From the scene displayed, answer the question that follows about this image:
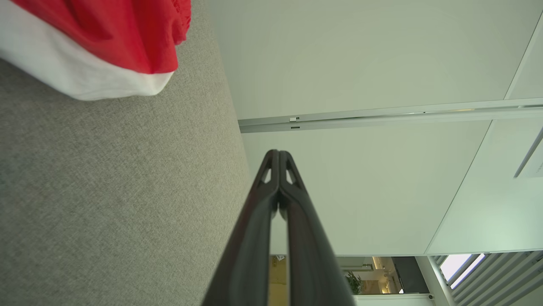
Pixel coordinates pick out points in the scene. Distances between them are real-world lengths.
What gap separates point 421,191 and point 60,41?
1059 millimetres

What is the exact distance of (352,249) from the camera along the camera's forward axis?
1.12 m

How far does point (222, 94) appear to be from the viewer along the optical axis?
0.34 m

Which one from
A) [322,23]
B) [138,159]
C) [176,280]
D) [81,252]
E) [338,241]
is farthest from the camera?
[338,241]

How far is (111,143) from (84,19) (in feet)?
0.27

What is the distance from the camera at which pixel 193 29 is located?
0.831 ft

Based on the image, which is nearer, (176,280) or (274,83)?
(176,280)

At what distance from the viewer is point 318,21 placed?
52.5 centimetres

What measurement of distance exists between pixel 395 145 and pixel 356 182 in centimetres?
21.7

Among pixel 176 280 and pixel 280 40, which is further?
pixel 280 40

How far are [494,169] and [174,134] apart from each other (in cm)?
108.4

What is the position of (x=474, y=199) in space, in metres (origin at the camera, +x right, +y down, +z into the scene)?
(0.864, 0.226, 0.840)

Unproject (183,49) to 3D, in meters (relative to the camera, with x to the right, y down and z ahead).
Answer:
(-0.096, -0.106, 0.224)

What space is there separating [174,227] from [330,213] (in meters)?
0.89

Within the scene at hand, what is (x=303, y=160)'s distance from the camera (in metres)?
0.81

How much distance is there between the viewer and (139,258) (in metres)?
0.16

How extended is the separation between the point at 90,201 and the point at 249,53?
565 mm

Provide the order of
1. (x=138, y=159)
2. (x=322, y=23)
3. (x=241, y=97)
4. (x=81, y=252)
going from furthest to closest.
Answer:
(x=241, y=97), (x=322, y=23), (x=138, y=159), (x=81, y=252)

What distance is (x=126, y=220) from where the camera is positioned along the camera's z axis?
0.15m

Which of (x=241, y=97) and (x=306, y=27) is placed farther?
(x=241, y=97)

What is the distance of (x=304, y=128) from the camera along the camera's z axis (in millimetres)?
727

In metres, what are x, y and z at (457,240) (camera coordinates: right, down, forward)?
(0.947, 0.479, 1.010)

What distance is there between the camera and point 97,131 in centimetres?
12.8
